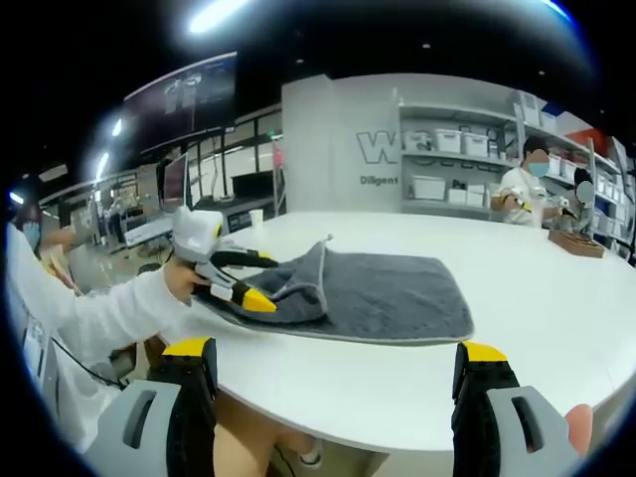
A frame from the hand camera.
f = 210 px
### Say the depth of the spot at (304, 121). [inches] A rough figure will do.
The depth of the spot at (304, 121) is 104 inches.

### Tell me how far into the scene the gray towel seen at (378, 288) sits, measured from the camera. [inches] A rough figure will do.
The distance between the lens and the gray towel seen at (378, 288) is 16 inches.

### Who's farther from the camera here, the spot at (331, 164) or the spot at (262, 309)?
Of the spot at (331, 164) and the spot at (262, 309), the more remote from the camera is the spot at (331, 164).

